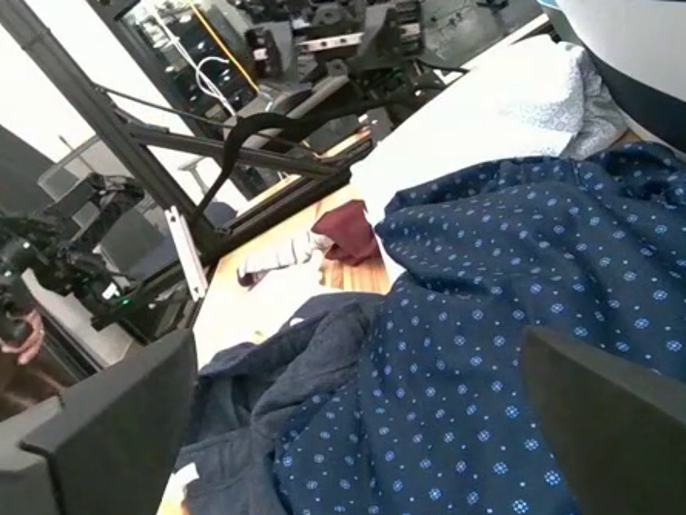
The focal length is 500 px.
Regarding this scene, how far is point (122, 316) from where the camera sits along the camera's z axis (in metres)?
0.836

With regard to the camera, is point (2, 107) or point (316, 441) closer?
point (316, 441)

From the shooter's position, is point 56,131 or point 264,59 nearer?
point 264,59

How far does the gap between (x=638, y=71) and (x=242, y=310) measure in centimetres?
43.4

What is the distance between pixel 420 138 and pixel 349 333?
0.225 metres

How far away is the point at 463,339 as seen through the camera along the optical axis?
0.237 metres

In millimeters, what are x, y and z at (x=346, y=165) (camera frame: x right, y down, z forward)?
(3, -129, 711)

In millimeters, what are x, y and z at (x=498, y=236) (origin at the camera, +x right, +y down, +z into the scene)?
(83, -11, 275)

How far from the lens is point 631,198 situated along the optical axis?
26.7 cm

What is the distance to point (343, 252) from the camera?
19.65 inches

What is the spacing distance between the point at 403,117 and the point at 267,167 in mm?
197

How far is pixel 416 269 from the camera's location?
1.008ft

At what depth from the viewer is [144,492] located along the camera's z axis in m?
0.080

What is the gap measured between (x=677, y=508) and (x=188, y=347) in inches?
3.31

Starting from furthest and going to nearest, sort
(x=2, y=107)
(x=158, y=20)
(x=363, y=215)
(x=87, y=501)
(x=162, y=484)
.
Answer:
(x=158, y=20) > (x=2, y=107) > (x=363, y=215) > (x=162, y=484) > (x=87, y=501)

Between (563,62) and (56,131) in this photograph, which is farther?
(56,131)

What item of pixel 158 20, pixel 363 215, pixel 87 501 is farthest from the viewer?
pixel 158 20

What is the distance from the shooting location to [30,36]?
0.604 m

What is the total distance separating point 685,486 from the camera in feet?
0.223

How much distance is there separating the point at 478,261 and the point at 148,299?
68.9cm

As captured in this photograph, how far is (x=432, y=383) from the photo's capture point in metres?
0.242

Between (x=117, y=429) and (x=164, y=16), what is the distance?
153.63 inches

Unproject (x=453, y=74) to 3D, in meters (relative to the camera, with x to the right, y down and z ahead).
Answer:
(0.152, -0.251, 0.701)
